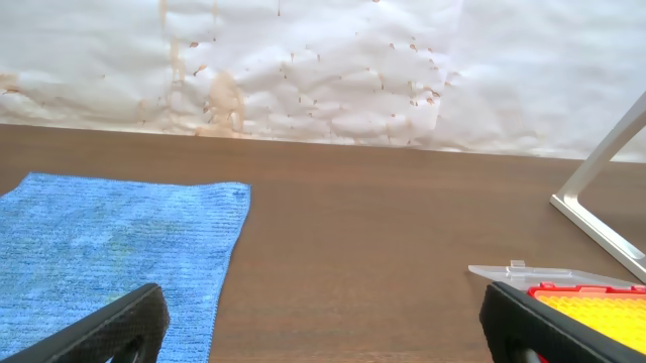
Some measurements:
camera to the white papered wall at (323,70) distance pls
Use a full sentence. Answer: From where the picture was taken, the white papered wall at (323,70) is about 56 cm away.
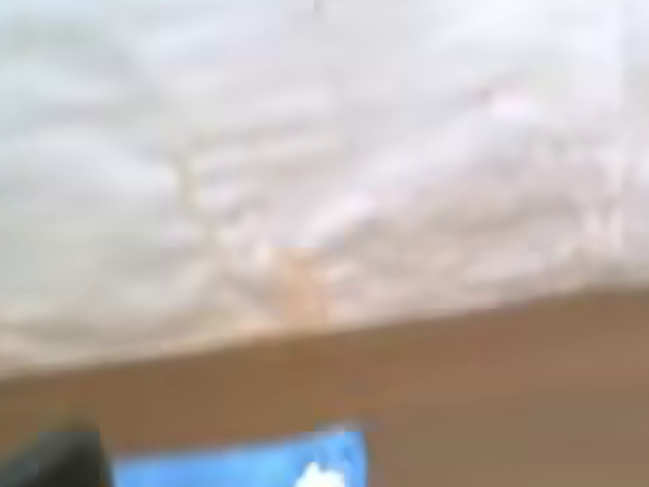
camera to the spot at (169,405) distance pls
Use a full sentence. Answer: From where the picture was taken, the spot at (169,405) is about 70 cm away.
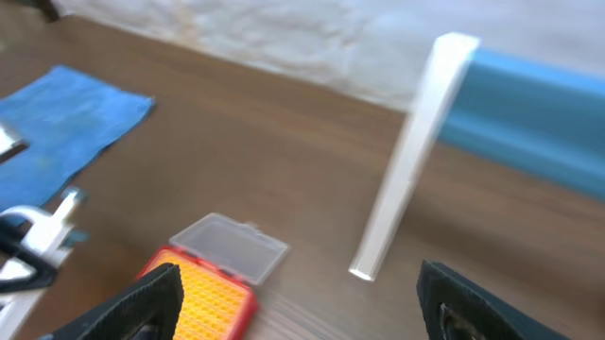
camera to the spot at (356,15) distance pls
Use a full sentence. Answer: From where the picture was taken, the spot at (356,15) is about 48 cm away.
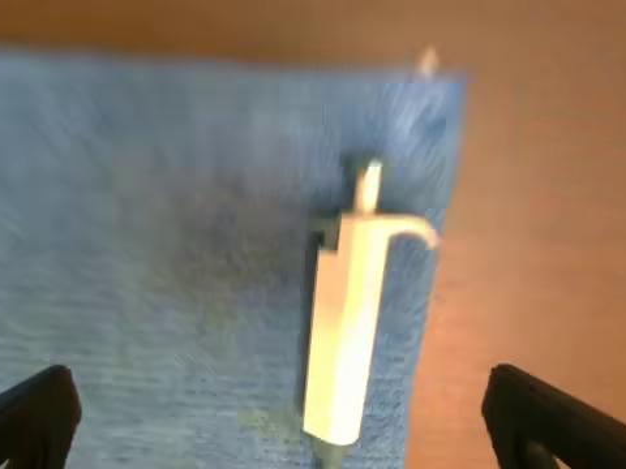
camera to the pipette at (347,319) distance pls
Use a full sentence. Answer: From where the picture was taken, the pipette at (347,319) is about 21 cm away.
